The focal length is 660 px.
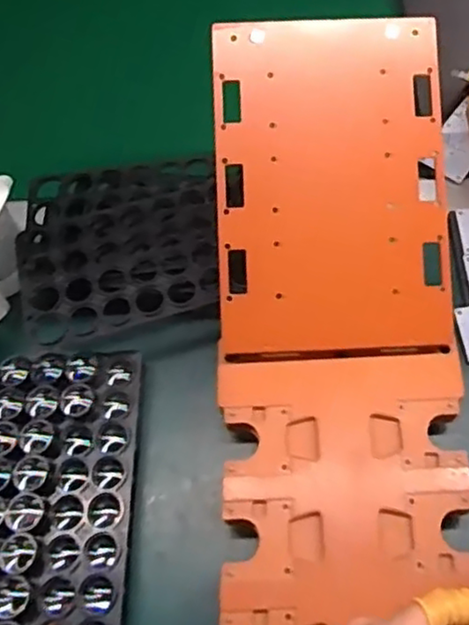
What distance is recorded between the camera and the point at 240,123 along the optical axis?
45.5cm

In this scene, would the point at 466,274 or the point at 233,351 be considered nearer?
the point at 233,351

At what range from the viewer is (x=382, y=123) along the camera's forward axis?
1.474 ft

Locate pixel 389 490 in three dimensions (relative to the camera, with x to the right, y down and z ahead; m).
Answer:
(0.100, 0.113, 0.431)

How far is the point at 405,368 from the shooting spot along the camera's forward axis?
45.7 cm

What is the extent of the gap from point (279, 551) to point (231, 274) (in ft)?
0.583

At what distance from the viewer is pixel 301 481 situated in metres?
0.440

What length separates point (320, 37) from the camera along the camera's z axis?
44.9 cm

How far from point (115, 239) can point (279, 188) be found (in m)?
0.135

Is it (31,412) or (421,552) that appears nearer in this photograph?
(421,552)

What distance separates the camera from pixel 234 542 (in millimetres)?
462

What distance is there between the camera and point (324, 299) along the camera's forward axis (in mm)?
457

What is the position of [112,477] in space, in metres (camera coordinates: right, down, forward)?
(-0.080, 0.108, 0.471)

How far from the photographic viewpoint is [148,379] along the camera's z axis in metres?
0.520

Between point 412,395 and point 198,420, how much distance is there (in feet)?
0.514

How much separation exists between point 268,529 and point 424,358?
0.502ft

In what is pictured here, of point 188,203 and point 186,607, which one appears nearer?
point 186,607

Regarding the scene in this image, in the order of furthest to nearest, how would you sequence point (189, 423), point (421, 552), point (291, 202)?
point (189, 423)
point (291, 202)
point (421, 552)

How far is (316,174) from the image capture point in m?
0.453

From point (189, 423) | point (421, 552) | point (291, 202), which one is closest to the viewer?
point (421, 552)

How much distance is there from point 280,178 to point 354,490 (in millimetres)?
213

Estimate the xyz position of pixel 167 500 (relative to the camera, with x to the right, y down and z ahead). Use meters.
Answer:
(-0.044, 0.127, 0.480)

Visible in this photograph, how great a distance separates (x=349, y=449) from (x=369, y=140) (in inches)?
8.31
